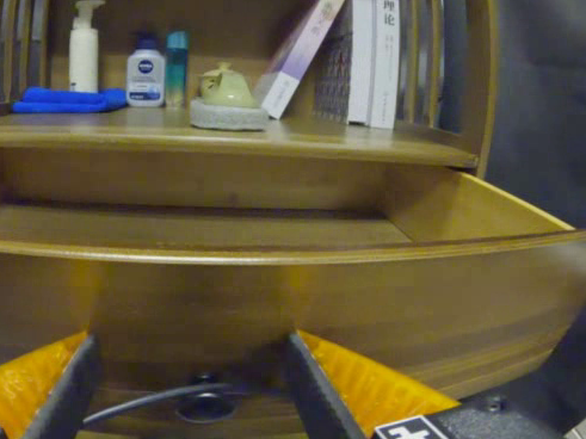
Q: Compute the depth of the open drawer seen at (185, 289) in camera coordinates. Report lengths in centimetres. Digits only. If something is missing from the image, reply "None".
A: 13.2
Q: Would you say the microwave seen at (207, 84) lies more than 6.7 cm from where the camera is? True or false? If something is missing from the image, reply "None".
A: None
